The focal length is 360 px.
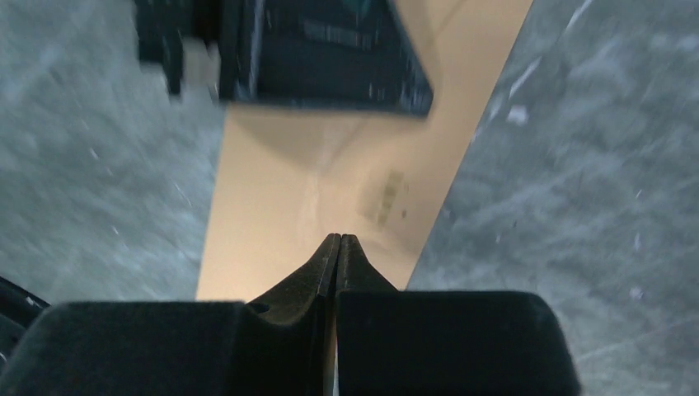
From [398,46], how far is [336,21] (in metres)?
0.026

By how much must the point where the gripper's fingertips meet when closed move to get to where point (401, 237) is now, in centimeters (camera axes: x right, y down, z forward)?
(2.8, 0.2, 3.0)

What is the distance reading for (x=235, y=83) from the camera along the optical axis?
9.3cm

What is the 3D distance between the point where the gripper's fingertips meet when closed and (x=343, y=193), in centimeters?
3.2

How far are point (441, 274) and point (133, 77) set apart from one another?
0.180 meters

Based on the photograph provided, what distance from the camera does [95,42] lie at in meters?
0.163

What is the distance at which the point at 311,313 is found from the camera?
0.067 meters

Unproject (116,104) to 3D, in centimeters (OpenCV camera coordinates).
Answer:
(-11.7, -4.5, 17.3)

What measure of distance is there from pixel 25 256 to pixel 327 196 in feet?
0.644

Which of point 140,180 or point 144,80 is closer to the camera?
point 144,80

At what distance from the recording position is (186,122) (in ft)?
0.567

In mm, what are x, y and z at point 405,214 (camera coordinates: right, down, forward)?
(24, 9, 175)

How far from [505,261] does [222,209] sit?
0.148 metres

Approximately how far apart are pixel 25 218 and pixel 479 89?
257mm

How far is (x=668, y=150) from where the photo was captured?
152 millimetres

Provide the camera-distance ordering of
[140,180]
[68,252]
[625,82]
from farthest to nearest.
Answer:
1. [68,252]
2. [140,180]
3. [625,82]

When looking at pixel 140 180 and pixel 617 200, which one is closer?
pixel 617 200

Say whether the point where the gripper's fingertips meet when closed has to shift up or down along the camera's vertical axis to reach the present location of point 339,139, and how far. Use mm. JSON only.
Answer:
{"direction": "up", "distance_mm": 45}

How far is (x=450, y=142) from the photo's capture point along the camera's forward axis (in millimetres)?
160

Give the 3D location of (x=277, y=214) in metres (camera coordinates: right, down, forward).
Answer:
(-0.040, 0.009, 0.183)

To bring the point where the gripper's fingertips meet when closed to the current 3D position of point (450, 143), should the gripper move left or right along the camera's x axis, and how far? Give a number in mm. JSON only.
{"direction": "right", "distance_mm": 48}

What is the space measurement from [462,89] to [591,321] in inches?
5.58

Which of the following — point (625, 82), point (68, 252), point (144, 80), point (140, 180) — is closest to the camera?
point (625, 82)

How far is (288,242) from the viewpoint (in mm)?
189

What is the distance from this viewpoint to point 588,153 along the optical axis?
15.7 centimetres

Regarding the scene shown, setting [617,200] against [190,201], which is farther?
[190,201]

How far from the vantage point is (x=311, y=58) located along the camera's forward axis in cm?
11.4
